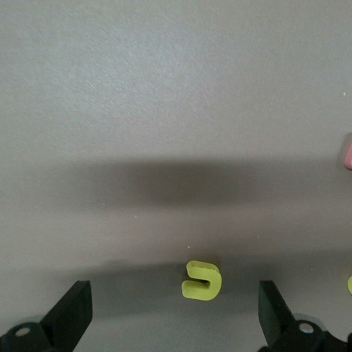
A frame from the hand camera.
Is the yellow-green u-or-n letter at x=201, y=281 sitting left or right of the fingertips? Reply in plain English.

The lateral correction needed for the yellow-green u-or-n letter at x=201, y=281 is to the right.

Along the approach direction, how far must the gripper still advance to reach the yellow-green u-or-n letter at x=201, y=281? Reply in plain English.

In the gripper's forward direction, the gap from the tips to the yellow-green u-or-n letter at x=201, y=281 measures 26 millimetres.

